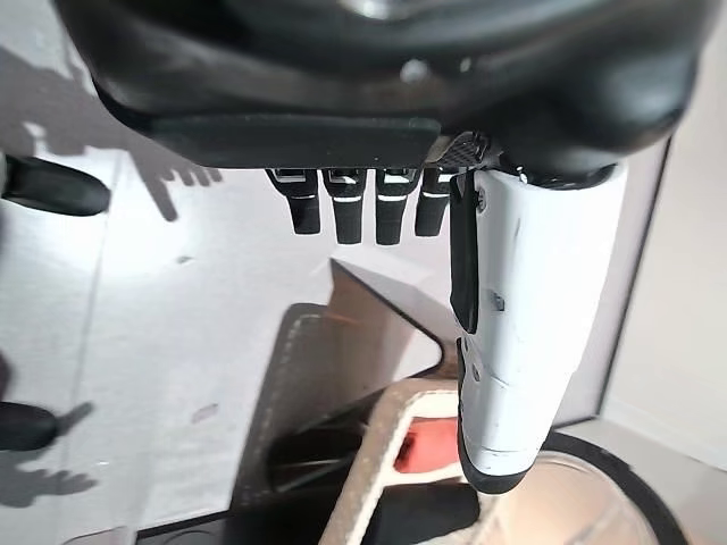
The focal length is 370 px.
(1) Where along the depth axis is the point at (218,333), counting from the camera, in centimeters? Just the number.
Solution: 63.7
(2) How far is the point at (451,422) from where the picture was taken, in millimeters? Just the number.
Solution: 500
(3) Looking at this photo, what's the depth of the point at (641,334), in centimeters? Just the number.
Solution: 165.7
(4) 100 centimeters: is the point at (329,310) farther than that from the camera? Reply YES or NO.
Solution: NO
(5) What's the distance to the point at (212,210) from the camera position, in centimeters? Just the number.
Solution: 59.4
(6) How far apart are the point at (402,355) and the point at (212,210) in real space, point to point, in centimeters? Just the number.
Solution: 54.3
